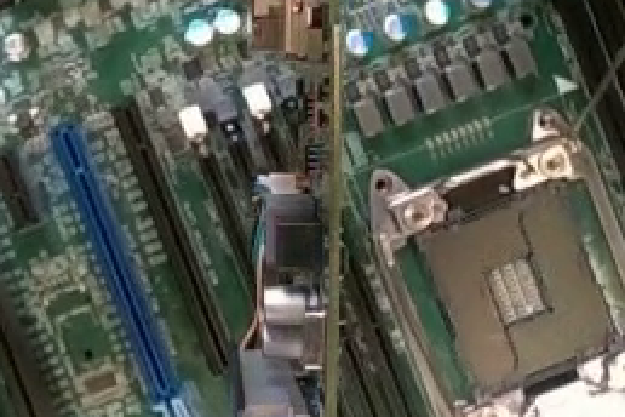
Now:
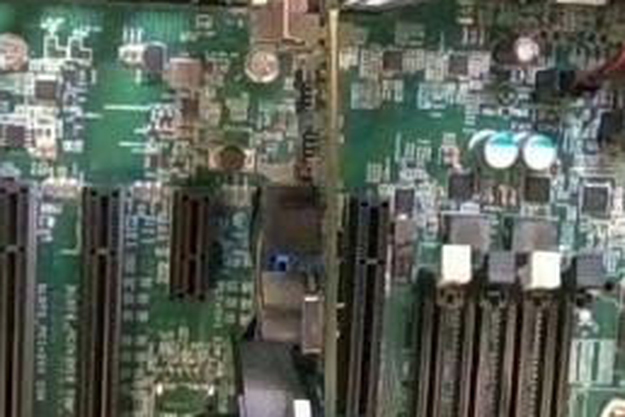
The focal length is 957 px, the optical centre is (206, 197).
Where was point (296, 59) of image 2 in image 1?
[38, 33]
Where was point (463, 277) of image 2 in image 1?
[202, 127]
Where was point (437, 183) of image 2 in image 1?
[175, 74]
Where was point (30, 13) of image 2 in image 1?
out of view
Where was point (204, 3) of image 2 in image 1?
out of view
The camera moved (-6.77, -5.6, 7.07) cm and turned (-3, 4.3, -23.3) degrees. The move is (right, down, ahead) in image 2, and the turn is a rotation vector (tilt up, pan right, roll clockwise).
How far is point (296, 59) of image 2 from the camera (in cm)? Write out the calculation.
Match in image 1: (38, 33)
Lens distortion: small
With the camera's turn undone = (38, 33) rotated by (3, -4.3, 23.3) degrees = (54, -90)
Disparity in x = 54 - 296 = -242 px
Pixels from centre = 54 - 206 = -152 px
Depth = (focal length * move right - pixels from centre * move ahead) / disparity = (957 * (-6.77) - (-152) * 7.07) / (-242) = (-6478.89 - (-1074.64)) / (-242) = -5404.25 / (-242) = 22.3 cm
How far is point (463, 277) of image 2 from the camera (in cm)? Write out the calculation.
Match in image 1: (202, 127)
Lens distortion: small
With the camera's turn undone = (202, 127) rotated by (3, -4.3, 23.3) degrees = (170, 67)
Disparity in x = 170 - 463 = -293 px
Pixels from centre = 170 - 206 = -36 px
Depth = (focal length * move right - pixels from centre * move ahead) / disparity = (957 * (-6.77) - (-36) * 7.07) / (-293) = (-6478.89 - (-254.52)) / (-293) = -6224.37 / (-293) = 21.2 cm
